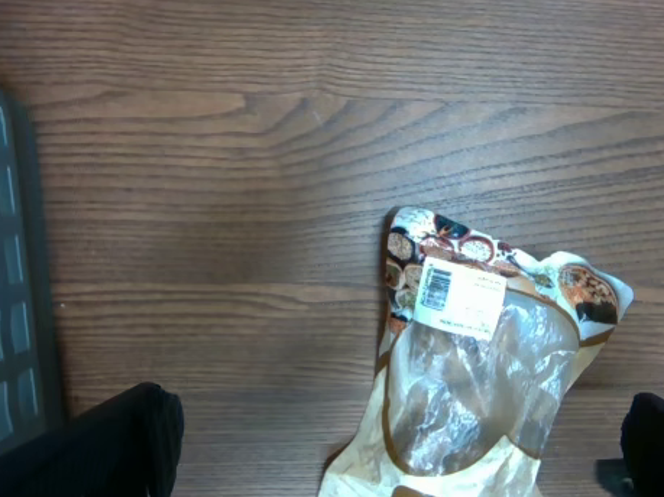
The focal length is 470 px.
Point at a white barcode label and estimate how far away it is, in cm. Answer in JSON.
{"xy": [462, 291], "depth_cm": 27.1}
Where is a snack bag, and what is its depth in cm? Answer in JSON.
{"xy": [504, 318], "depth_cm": 27.2}
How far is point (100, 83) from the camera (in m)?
0.290
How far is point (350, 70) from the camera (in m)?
0.306
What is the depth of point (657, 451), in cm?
8.4
